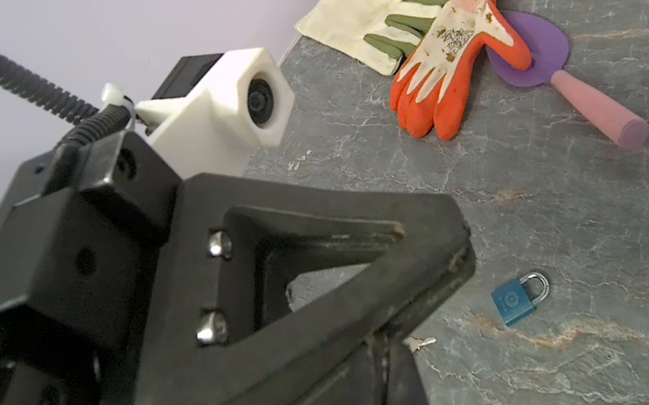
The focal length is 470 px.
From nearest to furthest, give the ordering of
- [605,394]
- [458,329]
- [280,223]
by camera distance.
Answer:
[280,223] < [605,394] < [458,329]

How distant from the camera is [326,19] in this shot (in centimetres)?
66.8

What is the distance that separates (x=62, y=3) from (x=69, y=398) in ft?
1.883

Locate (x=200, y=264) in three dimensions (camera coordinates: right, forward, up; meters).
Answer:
(-0.030, 0.128, -0.013)

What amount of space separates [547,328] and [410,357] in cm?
29.9

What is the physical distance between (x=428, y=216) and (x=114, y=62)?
0.592 metres

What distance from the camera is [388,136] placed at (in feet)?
1.685

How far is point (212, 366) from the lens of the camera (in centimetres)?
11.1

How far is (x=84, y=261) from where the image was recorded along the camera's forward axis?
122 mm

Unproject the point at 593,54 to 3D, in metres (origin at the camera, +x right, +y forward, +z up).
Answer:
(0.252, 0.401, 0.128)

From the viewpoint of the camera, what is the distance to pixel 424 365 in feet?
1.296

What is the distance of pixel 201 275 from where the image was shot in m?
0.126

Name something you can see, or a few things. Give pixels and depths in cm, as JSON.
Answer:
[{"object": "cream glove", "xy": [366, 12], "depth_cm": 61.7}, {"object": "blue padlock", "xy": [509, 303], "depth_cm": 35.9}]

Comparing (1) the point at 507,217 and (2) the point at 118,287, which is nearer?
(2) the point at 118,287

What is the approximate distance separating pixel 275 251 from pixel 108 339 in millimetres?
47

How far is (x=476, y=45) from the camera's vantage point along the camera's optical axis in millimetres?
456

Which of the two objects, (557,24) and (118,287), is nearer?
(118,287)

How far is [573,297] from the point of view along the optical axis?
0.344 m
